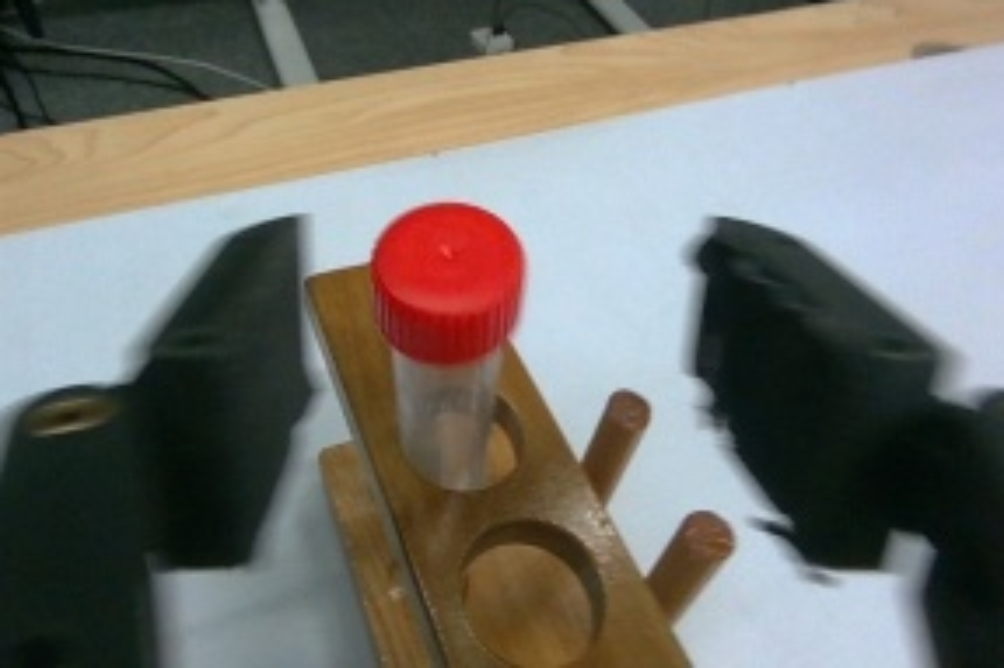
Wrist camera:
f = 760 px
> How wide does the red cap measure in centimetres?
My estimate is 1.9 cm.
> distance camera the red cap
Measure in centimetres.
Roughly 10.2 cm from the viewpoint.
